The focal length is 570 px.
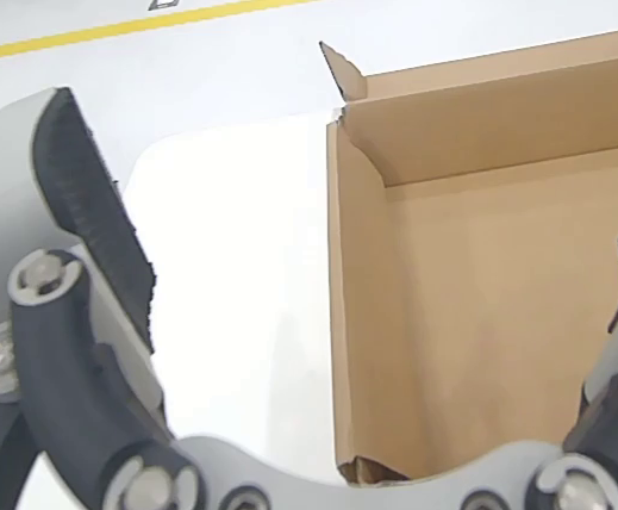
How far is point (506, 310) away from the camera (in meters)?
0.330

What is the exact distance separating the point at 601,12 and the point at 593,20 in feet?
0.184

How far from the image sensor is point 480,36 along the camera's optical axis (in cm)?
164.1

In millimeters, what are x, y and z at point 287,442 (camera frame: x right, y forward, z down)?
(-11, 333, 97)

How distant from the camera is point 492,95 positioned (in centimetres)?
36.7

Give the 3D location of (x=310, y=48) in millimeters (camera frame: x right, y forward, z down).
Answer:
(-1, 1804, -672)

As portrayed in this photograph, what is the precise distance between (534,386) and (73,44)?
90.50 inches

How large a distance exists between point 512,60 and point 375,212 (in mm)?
324

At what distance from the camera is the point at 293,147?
47.8cm

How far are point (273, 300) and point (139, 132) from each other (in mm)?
1509

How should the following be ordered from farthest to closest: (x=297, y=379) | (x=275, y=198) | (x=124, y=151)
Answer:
1. (x=124, y=151)
2. (x=275, y=198)
3. (x=297, y=379)

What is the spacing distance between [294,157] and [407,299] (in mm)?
174

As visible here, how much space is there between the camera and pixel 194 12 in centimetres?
211.3

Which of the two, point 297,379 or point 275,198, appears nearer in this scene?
point 297,379

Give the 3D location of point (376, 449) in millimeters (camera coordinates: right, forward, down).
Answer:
(28, 250, 77)

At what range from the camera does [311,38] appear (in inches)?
72.16

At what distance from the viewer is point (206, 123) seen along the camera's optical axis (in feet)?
5.614

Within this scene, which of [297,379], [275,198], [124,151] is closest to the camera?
[297,379]

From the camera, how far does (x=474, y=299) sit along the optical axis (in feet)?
1.113

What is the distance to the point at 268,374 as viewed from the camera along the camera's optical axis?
0.359 meters

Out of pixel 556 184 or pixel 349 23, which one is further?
pixel 349 23

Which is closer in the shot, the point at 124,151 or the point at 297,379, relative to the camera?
the point at 297,379

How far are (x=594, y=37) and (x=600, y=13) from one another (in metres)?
1.267
